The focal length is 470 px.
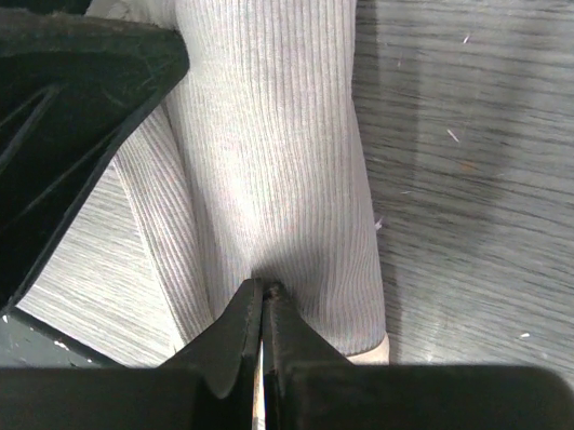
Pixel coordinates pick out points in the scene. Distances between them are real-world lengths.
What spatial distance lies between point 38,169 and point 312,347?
7.0cm

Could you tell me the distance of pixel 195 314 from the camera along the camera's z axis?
0.160 m

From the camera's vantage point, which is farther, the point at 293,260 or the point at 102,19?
the point at 293,260

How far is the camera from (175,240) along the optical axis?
148 mm

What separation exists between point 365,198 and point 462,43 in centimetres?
4.3

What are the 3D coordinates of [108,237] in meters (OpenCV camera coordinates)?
(-0.079, 0.010, 0.202)

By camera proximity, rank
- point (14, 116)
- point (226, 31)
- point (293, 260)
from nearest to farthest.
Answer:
point (14, 116), point (226, 31), point (293, 260)

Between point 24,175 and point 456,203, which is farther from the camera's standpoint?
point 456,203

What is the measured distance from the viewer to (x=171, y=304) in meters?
0.158

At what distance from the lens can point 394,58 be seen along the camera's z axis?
0.114 metres

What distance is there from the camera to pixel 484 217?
0.120 metres

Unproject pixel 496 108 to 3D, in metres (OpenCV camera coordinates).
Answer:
(0.047, -0.024, 0.108)

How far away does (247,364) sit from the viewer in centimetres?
8.1

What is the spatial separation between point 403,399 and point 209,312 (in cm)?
13.6

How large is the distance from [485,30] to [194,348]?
3.55 inches

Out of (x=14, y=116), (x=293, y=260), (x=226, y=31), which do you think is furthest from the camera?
(x=293, y=260)

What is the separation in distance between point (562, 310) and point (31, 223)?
0.429ft

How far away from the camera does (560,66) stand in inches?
3.91

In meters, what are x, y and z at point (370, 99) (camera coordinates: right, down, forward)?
(0.021, -0.029, 0.121)

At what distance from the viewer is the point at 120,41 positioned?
0.328ft

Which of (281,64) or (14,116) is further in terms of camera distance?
(281,64)

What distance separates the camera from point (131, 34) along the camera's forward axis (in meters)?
0.102

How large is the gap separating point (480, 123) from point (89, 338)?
22.9 cm
